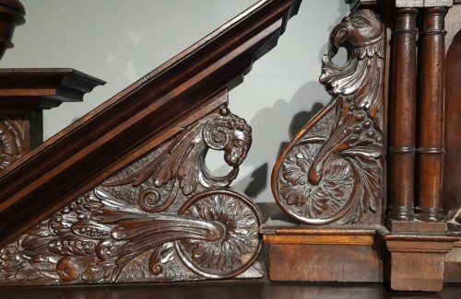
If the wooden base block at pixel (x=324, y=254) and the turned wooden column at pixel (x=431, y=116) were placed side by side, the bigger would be the turned wooden column.
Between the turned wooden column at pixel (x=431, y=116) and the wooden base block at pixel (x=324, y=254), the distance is 279mm.
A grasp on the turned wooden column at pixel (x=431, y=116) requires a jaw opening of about 35mm.
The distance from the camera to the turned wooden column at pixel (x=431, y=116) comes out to 1100mm.
